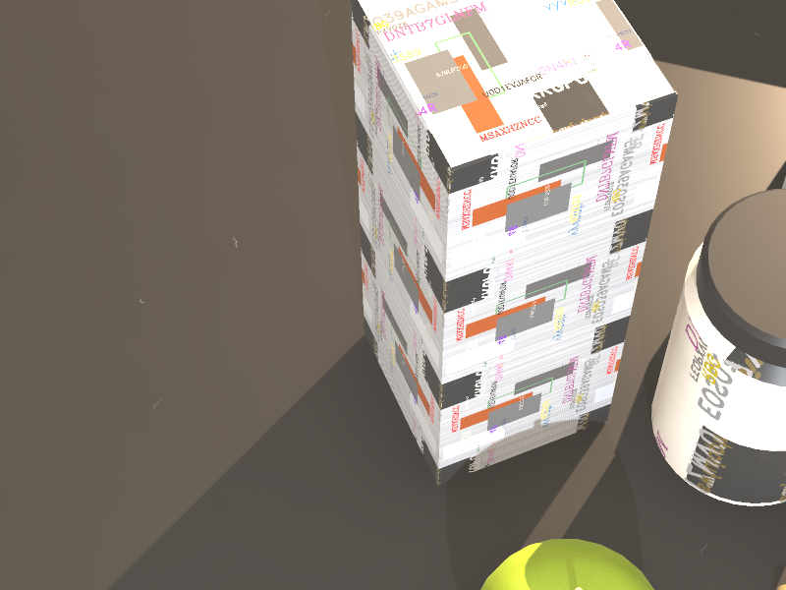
Operator: For this image, determine the depth of the box at (502,212). Use cm.
Robot: Close to 46.5 cm.
Operator: Camera-to-pixel (508,479) range? Use cm.
Robot: 60.0 cm.
Operator: I'm trying to figure out if pixel (671,289) or pixel (568,200) is closer to the camera. Which?
Robot: Pixel (568,200) is closest.
Operator: Find the distance between pixel (498,234) and the camera. Use cm.
Robot: Depth: 47.4 cm.
